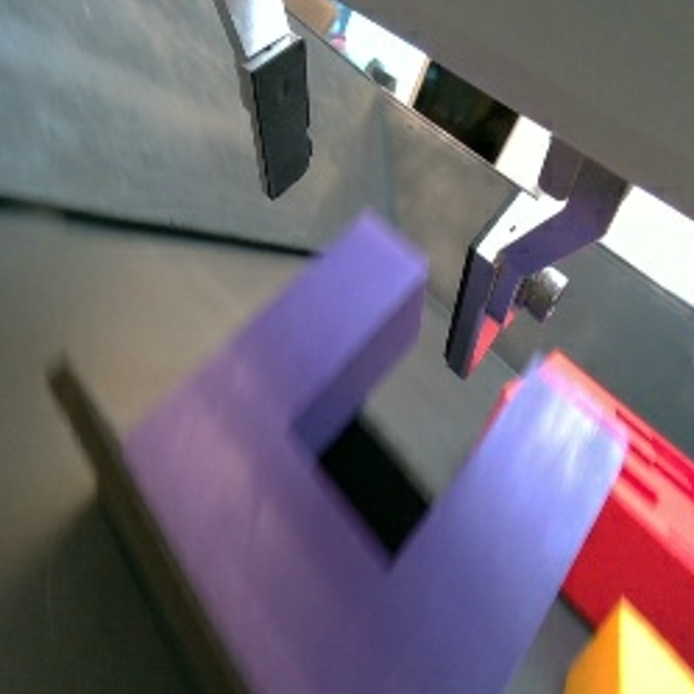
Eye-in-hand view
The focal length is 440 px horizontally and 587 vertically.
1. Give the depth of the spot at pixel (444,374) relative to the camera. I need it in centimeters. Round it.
40 cm
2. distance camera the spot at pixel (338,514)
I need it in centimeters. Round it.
11 cm
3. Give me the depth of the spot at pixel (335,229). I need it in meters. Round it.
0.48 m
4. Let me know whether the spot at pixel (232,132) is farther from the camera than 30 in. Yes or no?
no
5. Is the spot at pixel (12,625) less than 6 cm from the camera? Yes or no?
no
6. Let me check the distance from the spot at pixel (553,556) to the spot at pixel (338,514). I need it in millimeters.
52 mm
